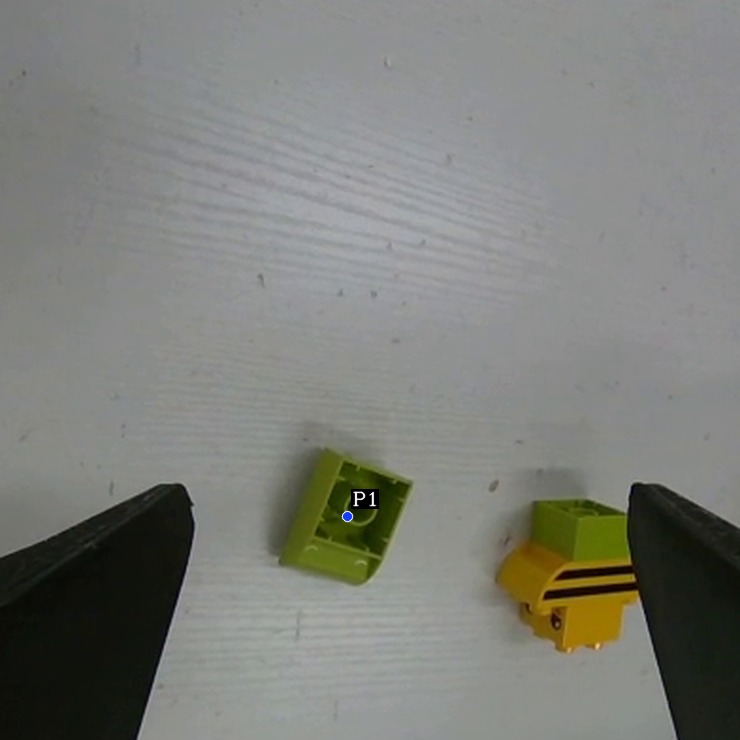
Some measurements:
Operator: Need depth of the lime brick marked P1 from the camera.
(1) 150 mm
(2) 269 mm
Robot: (2)
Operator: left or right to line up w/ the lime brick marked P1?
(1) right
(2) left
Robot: (2)
